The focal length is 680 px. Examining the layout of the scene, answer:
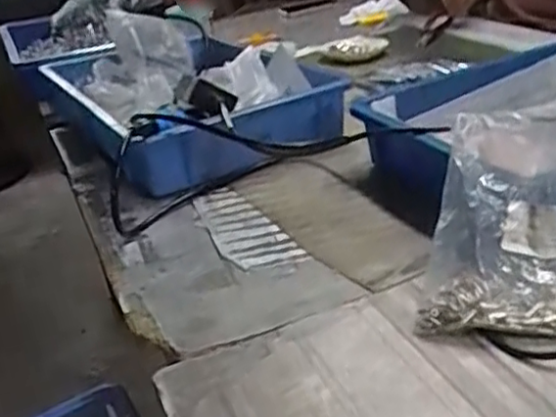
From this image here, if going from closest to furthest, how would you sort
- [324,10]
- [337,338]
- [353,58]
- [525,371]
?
[525,371]
[337,338]
[353,58]
[324,10]

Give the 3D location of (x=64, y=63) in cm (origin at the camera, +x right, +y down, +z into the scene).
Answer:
(-32.3, -21.9, 104.2)

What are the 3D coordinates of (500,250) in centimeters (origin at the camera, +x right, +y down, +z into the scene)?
(16.3, 3.1, 49.3)

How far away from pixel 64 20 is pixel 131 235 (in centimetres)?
80.6

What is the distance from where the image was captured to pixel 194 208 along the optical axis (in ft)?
2.37

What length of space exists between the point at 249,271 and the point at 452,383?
8.61 inches

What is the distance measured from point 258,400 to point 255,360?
0.04 metres

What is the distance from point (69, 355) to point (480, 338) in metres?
1.17

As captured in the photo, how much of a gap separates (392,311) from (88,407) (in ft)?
0.93

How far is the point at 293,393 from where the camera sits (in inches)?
17.98

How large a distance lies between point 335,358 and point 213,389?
0.09m

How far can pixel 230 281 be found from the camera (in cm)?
59.4

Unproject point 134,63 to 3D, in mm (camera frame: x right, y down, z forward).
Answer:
(-213, -216, 1020)

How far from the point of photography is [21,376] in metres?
1.46

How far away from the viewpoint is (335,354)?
48.8 cm

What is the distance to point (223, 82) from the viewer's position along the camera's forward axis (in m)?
0.87

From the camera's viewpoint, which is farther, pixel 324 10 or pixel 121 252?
pixel 324 10

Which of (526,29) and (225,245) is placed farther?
(526,29)

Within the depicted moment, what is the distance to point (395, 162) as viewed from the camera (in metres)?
0.71

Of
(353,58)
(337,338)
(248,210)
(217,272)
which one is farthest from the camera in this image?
(353,58)

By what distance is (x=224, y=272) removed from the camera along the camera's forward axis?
1.989 ft

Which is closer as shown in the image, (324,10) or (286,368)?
(286,368)

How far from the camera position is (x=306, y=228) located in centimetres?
65.9
